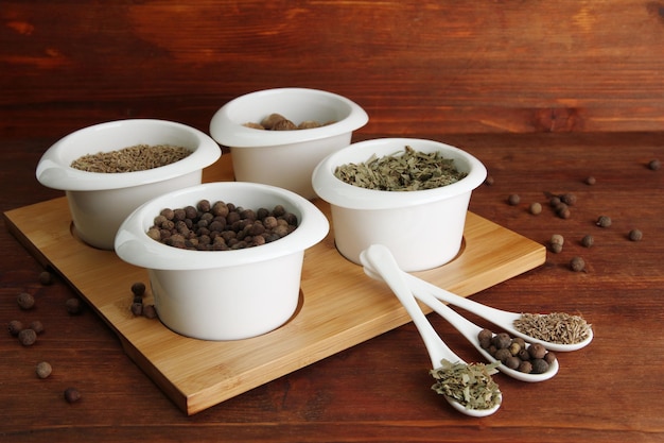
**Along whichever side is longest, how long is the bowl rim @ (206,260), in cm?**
about 9.4 cm

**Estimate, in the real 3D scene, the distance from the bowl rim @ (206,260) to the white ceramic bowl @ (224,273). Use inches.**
about 0.5 in

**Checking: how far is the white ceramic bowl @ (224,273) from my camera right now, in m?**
about 0.554 m

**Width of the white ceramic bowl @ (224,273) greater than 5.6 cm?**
yes

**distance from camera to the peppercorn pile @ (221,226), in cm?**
about 60.1 cm

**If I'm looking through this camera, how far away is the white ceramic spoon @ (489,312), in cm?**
about 59.9 cm

